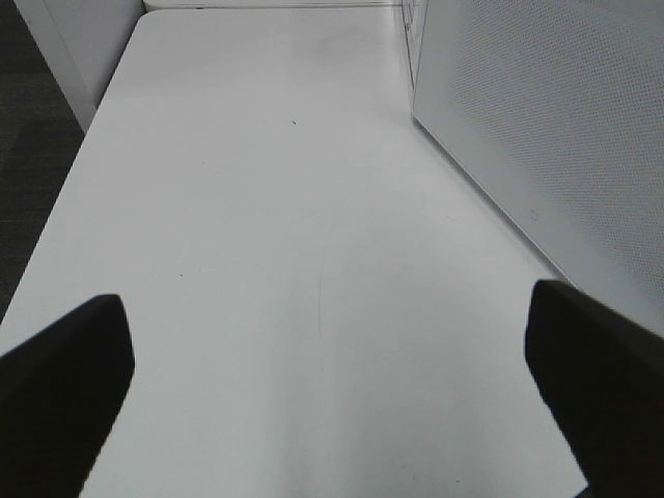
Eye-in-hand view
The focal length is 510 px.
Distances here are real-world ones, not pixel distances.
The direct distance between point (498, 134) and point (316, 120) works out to 20.2cm.
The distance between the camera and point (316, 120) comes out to 54.5cm.
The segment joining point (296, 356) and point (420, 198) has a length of 18.9cm.
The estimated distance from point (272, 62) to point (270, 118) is 10.2cm.
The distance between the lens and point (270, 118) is 54.9cm.
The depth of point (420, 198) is 47.4cm.
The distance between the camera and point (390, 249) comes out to 43.9cm.
